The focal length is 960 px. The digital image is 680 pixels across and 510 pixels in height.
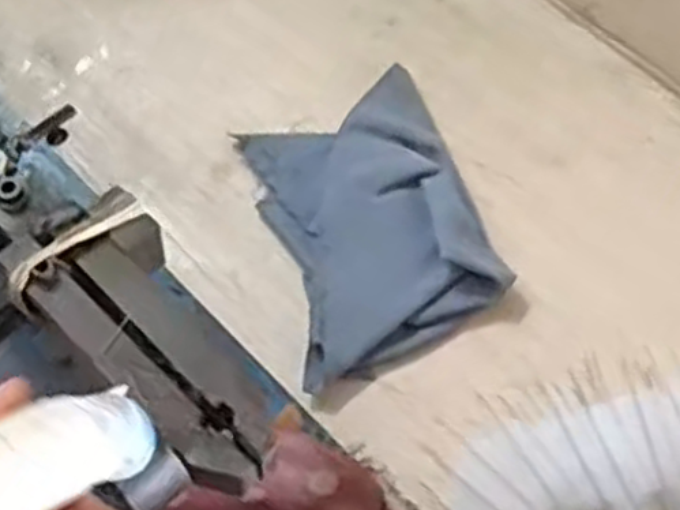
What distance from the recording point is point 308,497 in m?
0.395

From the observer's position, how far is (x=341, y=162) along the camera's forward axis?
1.749 ft

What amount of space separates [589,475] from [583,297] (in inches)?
4.43

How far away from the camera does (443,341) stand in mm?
500

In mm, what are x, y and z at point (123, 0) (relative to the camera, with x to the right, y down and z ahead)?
(-137, -160, 595)

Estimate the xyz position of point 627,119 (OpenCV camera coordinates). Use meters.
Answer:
(0.167, -0.080, 0.583)

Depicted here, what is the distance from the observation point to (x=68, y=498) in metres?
0.238

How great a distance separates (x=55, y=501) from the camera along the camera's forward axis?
23.2 cm

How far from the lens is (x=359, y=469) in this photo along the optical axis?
39.8cm

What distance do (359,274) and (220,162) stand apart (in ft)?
0.357

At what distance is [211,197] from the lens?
0.534 metres

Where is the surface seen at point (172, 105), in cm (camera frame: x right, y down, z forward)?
(-9.9, -8.8, 55.7)

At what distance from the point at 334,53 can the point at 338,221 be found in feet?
0.403

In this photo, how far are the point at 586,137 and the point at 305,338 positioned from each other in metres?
0.215

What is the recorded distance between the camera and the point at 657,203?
556 millimetres

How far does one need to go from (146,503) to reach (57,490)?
7.1cm

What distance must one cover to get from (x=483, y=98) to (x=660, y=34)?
0.353ft

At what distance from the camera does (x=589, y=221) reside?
1.796ft
